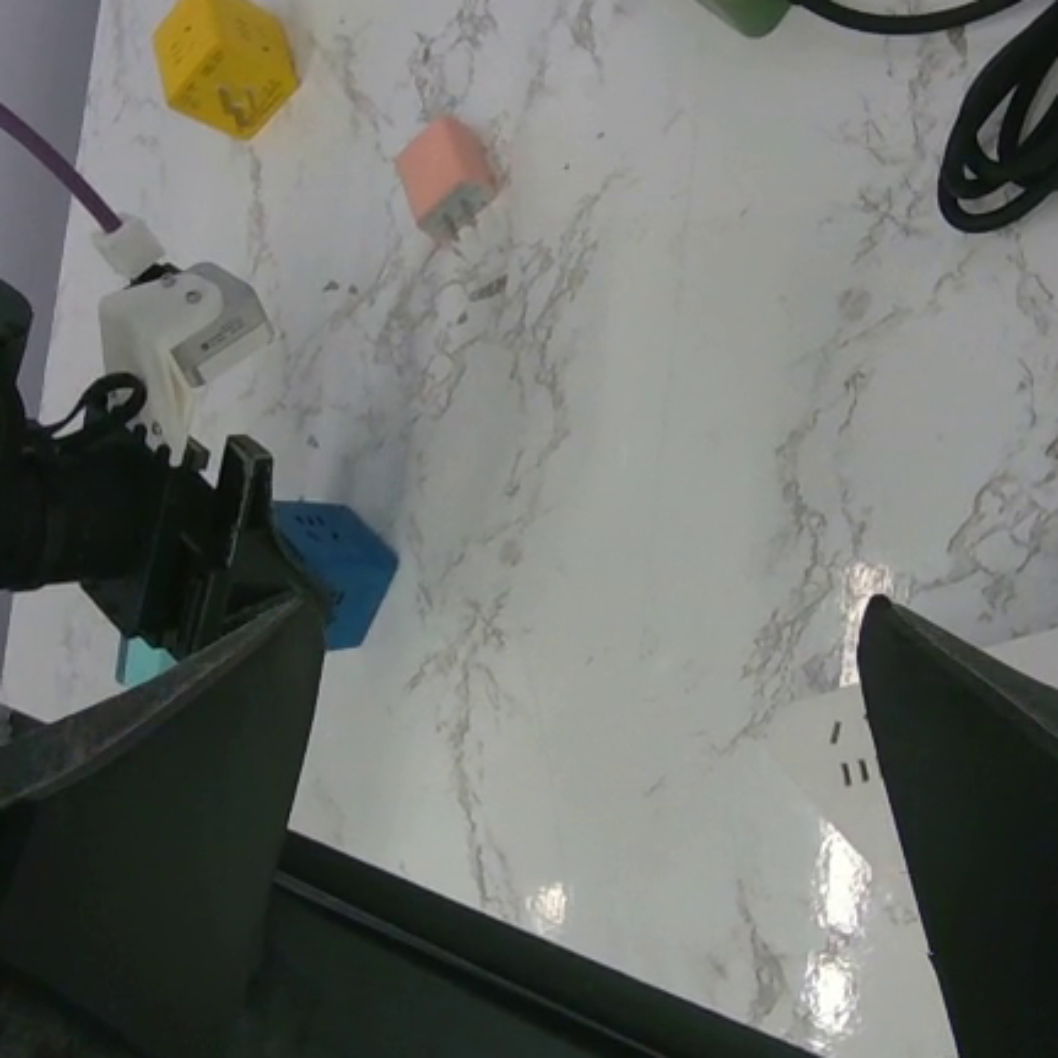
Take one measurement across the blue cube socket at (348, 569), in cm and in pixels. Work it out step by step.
True span ≈ 6.8 cm
Edge pixels: (320, 504), (371, 623)
Span in pixels = √((371 - 320)² + (623 - 504)²) = 129 px
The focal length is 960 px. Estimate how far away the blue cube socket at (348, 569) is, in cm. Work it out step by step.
Depth = focal length · true span / span in pixels = 960 · 6.8 / 129 = 50.6 cm
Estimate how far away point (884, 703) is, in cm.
13.6
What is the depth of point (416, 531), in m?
0.498
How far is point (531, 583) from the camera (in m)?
0.450
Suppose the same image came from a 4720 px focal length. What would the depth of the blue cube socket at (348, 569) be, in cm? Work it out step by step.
Depth = focal length · true span / span in pixels = 4720 · 6.8 / 129 = 248.8 cm
